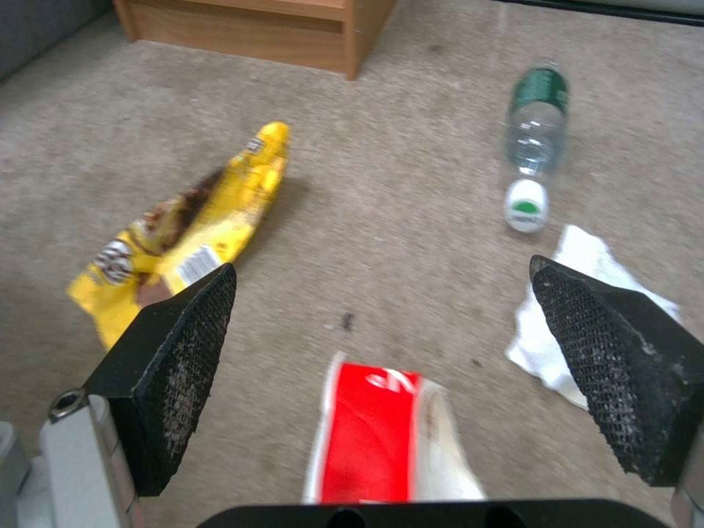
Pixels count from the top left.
Question: From where this photo was taken, how far away is the white tissue at 540,338 (centimetres)? Format: JSON
Answer: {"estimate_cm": 25.3}

Question: Would pixel 650,222 be more than 59 centimetres from the camera in this shot? Format: JSON
Answer: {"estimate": false}

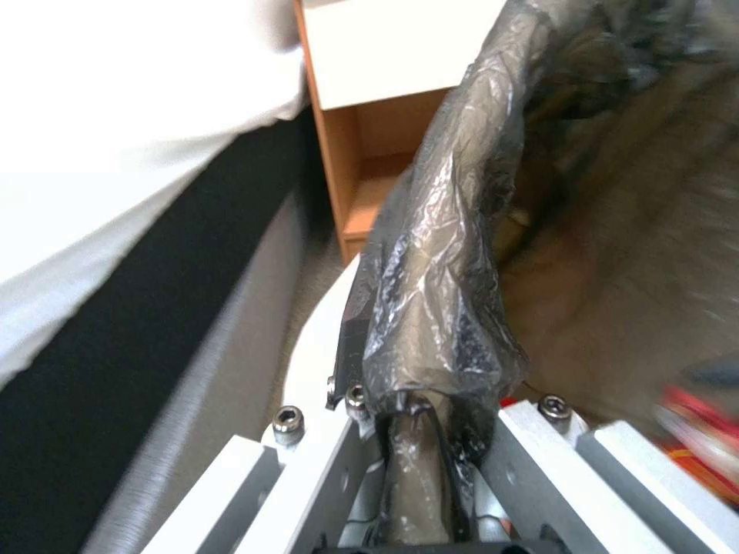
Question: From where this photo was taken, how far away is pixel 207,196 (centimetres)? Format: JSON
Answer: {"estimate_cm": 42.8}

Question: Would pixel 9,399 be more than 50 centimetres from the camera in this shot? Format: JSON
Answer: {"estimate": false}

